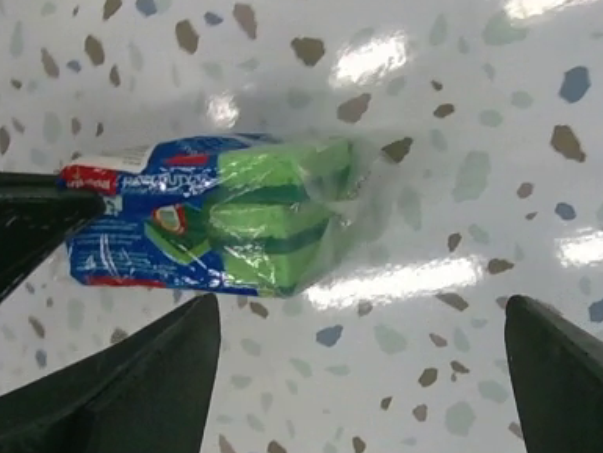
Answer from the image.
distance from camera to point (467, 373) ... 314 mm.
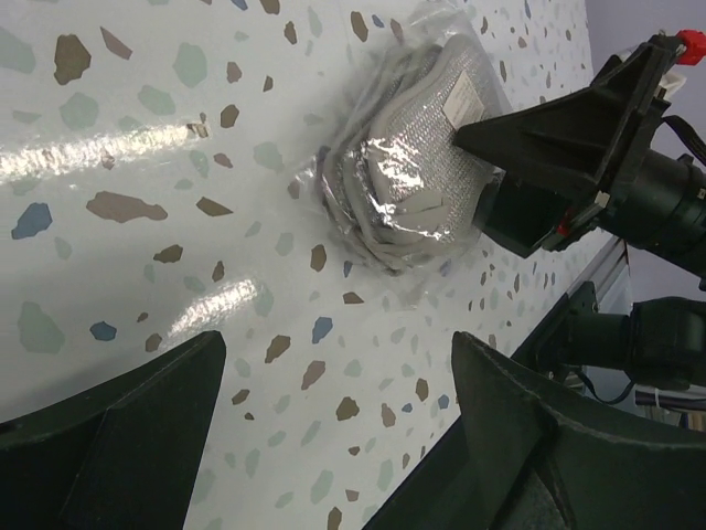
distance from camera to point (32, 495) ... 60 mm.
